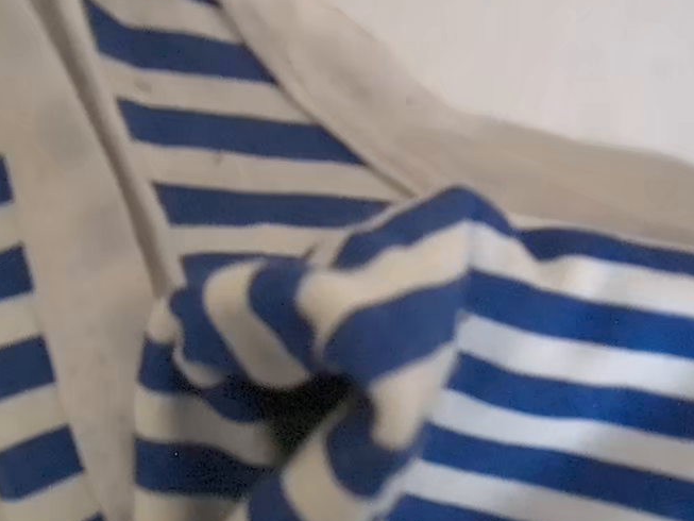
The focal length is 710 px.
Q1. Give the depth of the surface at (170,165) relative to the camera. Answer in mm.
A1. 89 mm

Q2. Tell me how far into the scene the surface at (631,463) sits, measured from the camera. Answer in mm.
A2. 92 mm

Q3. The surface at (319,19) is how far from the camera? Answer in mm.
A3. 101 mm

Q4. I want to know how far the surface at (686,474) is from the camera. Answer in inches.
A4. 3.6 in

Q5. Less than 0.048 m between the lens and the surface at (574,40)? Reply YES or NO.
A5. NO

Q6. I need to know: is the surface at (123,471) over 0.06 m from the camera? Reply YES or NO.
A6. YES

